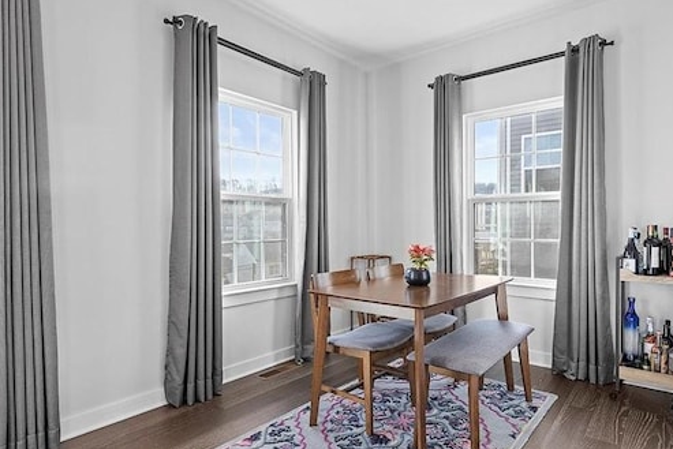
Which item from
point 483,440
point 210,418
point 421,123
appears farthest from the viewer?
point 421,123

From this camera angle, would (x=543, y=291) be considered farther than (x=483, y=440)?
Yes

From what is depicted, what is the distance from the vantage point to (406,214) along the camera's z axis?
13.9 ft

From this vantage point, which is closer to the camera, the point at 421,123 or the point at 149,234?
the point at 149,234

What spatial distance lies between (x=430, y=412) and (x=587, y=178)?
187 centimetres

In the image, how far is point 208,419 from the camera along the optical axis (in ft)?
8.62

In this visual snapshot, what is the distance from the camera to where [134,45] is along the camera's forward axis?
273cm

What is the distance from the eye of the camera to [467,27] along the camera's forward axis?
3.59m

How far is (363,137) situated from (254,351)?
2234 mm

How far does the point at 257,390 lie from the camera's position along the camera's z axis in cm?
304

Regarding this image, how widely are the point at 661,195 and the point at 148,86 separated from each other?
3.30 meters

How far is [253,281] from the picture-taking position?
354 centimetres

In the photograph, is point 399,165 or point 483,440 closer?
point 483,440

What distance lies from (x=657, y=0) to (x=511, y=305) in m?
2.35

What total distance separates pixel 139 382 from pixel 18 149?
144cm

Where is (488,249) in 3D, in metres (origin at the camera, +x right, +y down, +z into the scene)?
(1.29, 0.21, 3.80)

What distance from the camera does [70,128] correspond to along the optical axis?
2466 mm

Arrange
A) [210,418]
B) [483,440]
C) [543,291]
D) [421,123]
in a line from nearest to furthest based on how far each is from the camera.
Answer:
[483,440] < [210,418] < [543,291] < [421,123]

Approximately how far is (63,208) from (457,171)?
9.11 feet

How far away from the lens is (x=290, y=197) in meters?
3.78

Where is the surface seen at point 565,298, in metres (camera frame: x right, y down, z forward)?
(1.63, 0.52, 3.14)

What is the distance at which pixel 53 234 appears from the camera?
7.93ft

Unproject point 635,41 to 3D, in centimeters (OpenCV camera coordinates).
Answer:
(202, -123, 294)
